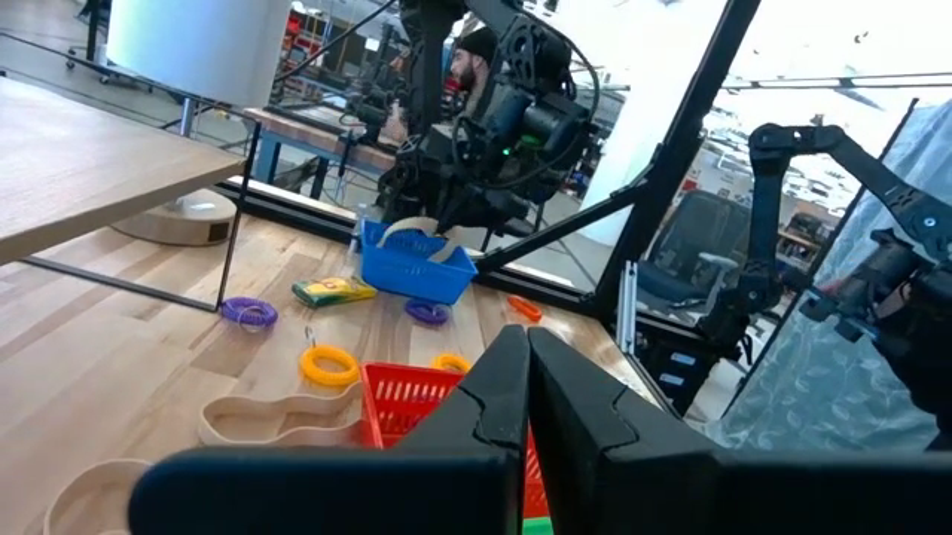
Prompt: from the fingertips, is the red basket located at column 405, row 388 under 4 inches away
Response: No.

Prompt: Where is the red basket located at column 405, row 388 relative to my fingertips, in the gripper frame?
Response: 2.6 inches to the left, then 6.0 inches down, then 8.5 inches forward.

